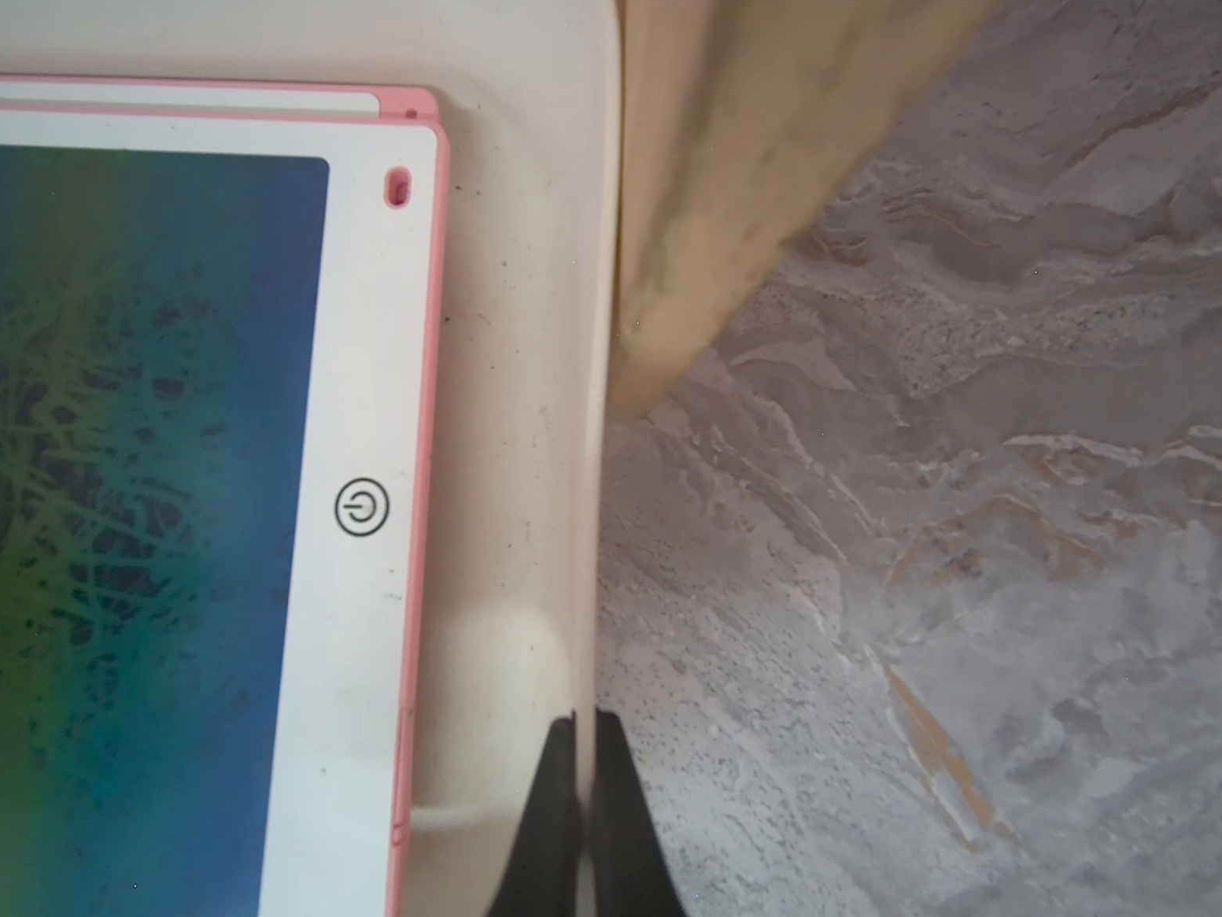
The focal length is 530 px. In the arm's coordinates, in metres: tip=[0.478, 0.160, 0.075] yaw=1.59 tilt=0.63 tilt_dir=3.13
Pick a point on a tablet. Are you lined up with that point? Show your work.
Tablet: at (129, 294)
Where the gripper would land if it went straight down: (577, 671)
Offset right in the picture: about -0.102 m
Offset up in the picture: about 0.084 m
Picture right, in the arm's axes = (cos(yaw), sin(yaw)) = (cos(1.59), sin(1.59)) = (-0.019, 1.000)
Picture up, in the arm's axes = (-sin(yaw), cos(yaw)) = (-1.000, -0.019)
Move = offset right * picture right + offset up * picture up = -0.102 * (-0.019, 1.000) + 0.084 * (-1.000, -0.019) = (-0.082, -0.104) m
New position = tip + move = (0.478, 0.160) + (-0.082, -0.104) = (0.396, 0.056) m
Distance to move = sqrt((-0.082)^2 + (-0.104)^2) = 0.132 m
Lined up (within 0.02 m)? 0.132 >= 0.02, so no
